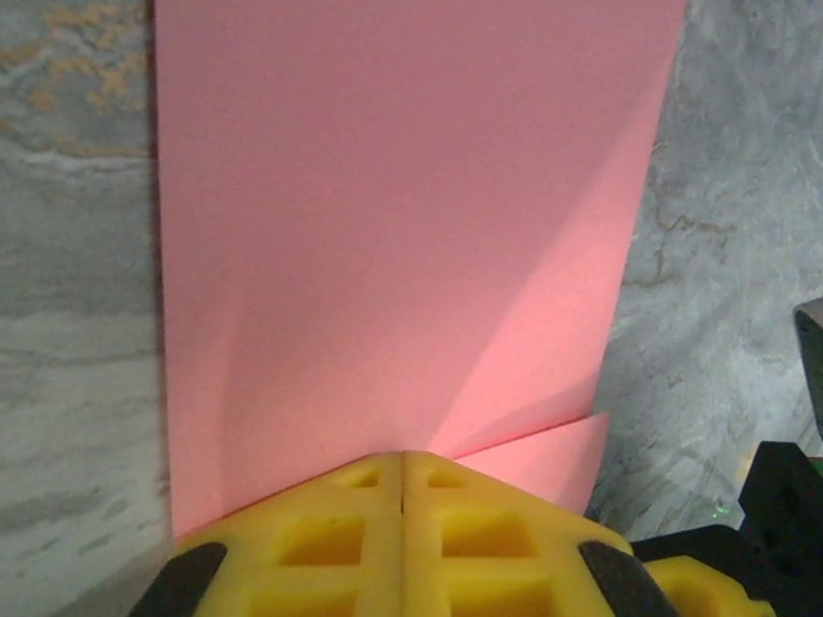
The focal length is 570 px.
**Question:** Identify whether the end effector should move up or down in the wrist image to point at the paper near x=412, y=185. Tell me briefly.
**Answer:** The answer is up.

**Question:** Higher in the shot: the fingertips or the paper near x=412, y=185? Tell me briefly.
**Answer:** In the shot, the paper near x=412, y=185 appears higher than the fingertips.

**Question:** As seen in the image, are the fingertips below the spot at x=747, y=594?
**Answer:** No.

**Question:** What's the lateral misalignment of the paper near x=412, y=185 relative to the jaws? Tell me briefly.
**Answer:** Probably 0.2 cm right.

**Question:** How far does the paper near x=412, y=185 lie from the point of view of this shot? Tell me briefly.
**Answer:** Around 8.2 cm.

